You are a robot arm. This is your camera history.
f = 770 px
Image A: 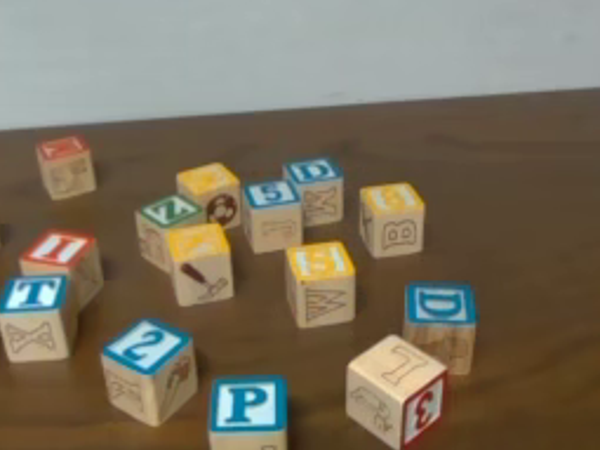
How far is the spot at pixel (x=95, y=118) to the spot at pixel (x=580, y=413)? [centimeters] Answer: 43.1 cm
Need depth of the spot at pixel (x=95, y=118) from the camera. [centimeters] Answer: 60.9 cm
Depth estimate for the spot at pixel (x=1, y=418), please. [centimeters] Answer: 33.9 cm
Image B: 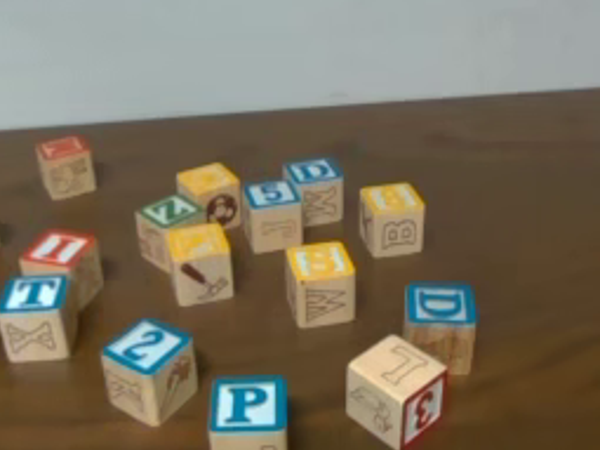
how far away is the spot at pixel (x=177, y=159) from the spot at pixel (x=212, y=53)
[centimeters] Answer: 9.8 cm
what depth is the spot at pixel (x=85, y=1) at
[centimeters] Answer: 56.3 cm
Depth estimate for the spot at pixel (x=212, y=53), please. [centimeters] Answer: 59.5 cm
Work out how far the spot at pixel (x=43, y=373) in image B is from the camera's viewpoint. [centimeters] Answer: 36.2 cm
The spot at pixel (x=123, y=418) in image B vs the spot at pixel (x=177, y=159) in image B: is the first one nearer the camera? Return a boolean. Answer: true
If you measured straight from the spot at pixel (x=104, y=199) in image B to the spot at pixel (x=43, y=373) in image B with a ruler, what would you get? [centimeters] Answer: 16.8 cm
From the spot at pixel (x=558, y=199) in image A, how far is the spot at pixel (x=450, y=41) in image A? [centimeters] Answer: 18.4 cm
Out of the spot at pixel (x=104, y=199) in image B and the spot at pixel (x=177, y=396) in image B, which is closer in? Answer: the spot at pixel (x=177, y=396) in image B
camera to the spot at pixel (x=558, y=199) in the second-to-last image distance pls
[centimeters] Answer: 49.2 cm
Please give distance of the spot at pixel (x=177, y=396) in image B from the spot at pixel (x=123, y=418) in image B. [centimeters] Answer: 2.6 cm
